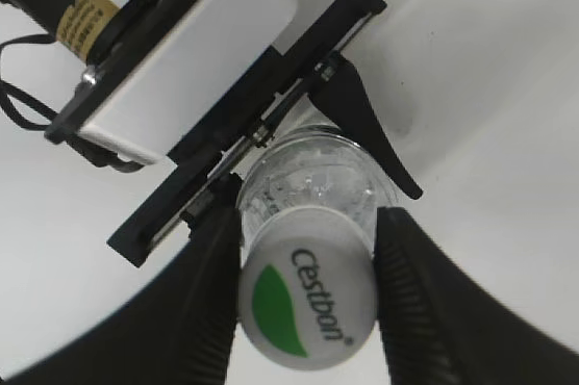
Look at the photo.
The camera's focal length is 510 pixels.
How far apart are the fingertips and the white cap near (306,301)? Answer: 17mm, roughly.
